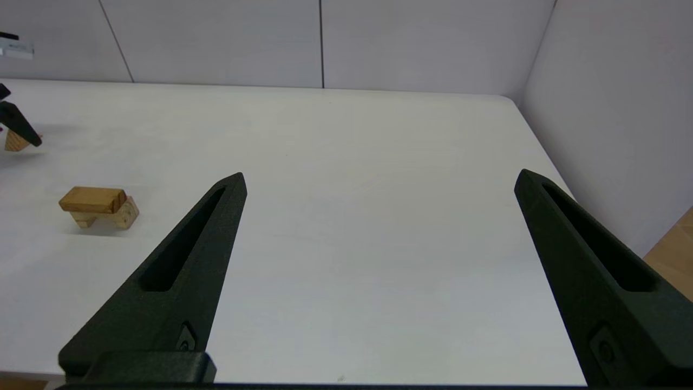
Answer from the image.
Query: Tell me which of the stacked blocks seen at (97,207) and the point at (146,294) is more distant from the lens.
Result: The stacked blocks seen at (97,207).
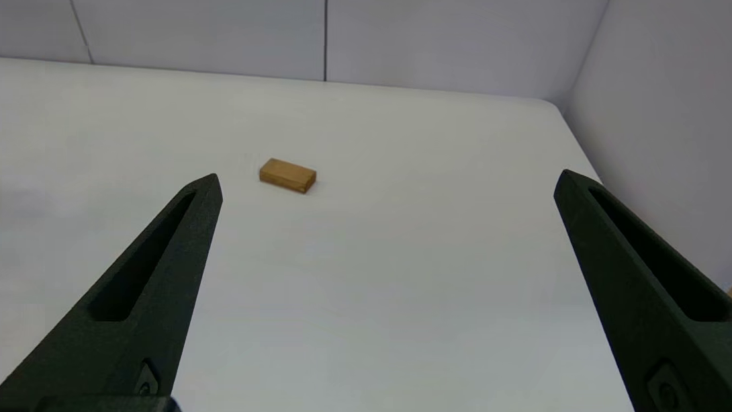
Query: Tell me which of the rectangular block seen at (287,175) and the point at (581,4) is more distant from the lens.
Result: The point at (581,4).
